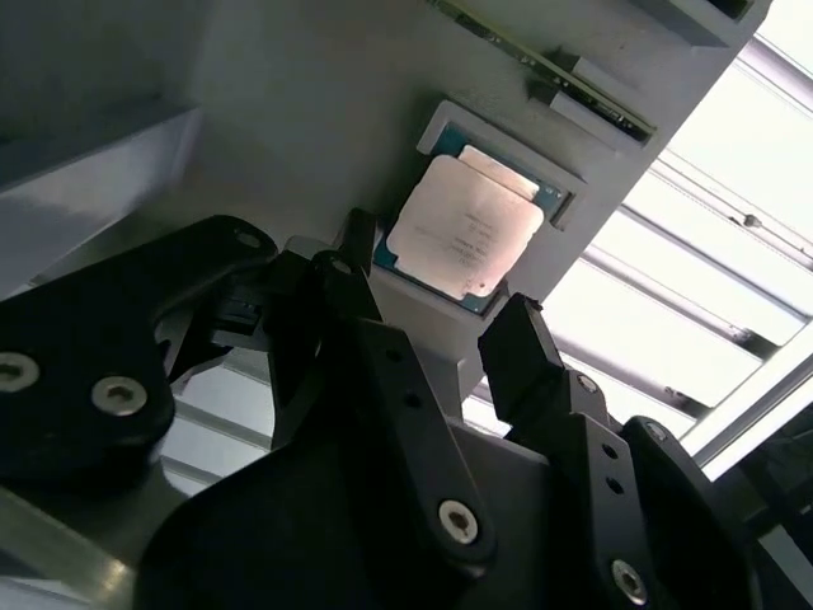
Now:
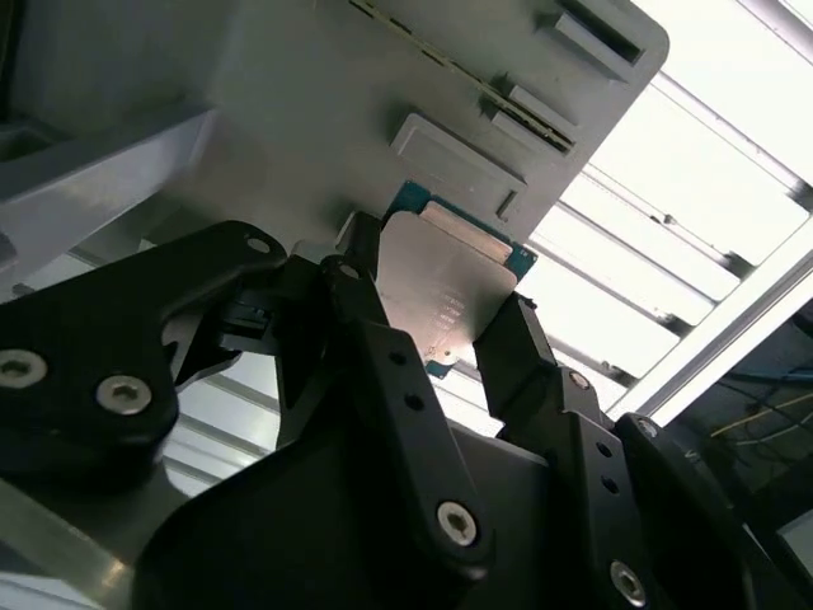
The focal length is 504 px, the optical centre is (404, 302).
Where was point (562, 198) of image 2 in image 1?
[625, 199]
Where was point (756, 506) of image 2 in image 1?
[788, 513]
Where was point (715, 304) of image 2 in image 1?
[807, 320]
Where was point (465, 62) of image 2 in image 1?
[509, 34]
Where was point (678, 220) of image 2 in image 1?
[763, 221]
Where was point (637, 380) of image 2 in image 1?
[709, 409]
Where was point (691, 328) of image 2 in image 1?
[776, 349]
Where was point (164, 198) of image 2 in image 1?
[143, 218]
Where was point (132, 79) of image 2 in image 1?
[95, 71]
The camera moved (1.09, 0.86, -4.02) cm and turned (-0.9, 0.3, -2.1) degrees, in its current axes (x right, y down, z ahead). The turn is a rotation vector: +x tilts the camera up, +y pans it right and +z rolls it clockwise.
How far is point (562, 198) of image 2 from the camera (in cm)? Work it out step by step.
In image 1: (625, 199)
Lens distortion: small
Without the rotation = (625, 199) rotated by (0.9, -0.3, 2.1) degrees = (626, 199)
Shift in x = 626 - 562 = 64 px
Pixels from centre = 626 - 404 = 222 px
Depth = (focal length * move right - pixels from centre * move ahead) / shift = (504 * 1.09 - 222 * (-4.02)) / 64 = (549.36 - (-892.44)) / 64 = 1441.8 / 64 = 22.5 cm
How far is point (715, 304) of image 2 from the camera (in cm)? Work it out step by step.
In image 1: (807, 320)
Lens distortion: small
Without the rotation = (807, 320) rotated by (0.9, -0.3, 2.1) degrees = (802, 327)
Shift in x = 802 - 715 = 87 px
Pixels from centre = 802 - 404 = 398 px
Depth = (focal length * move right - pixels from centre * move ahead) / shift = (504 * 1.09 - 398 * (-4.02)) / 87 = (549.36 - (-1599.96)) / 87 = 2149.32 / 87 = 24.7 cm
